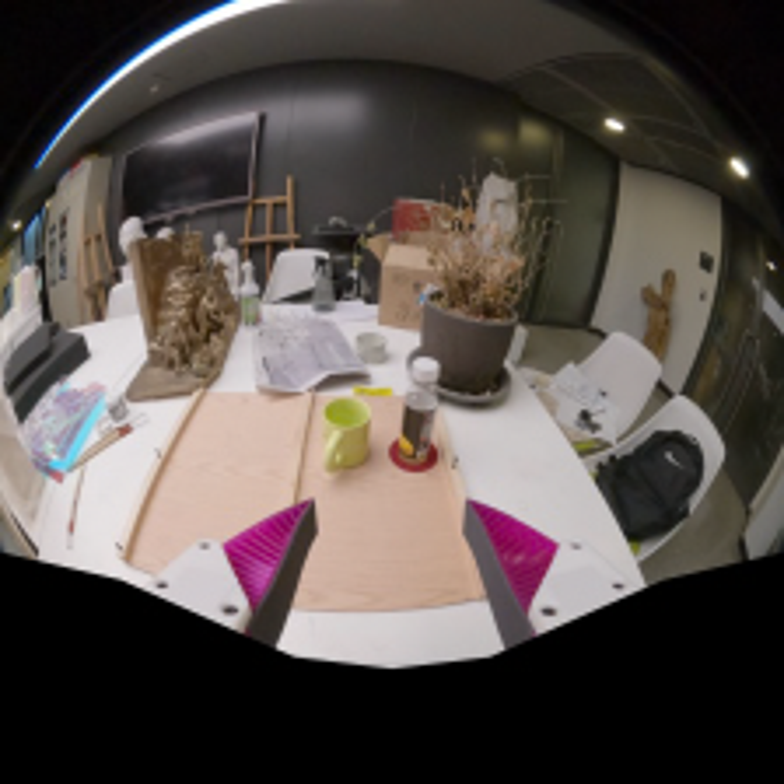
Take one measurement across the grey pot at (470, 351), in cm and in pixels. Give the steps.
True size ≈ 19.2 cm
Edges: (420, 339), (501, 358)
Size in pixels = √((501 - 420)² + (358 - 339)²) = 83 px
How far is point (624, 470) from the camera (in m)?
0.802
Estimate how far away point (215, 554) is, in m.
0.083
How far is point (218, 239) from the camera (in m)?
1.873
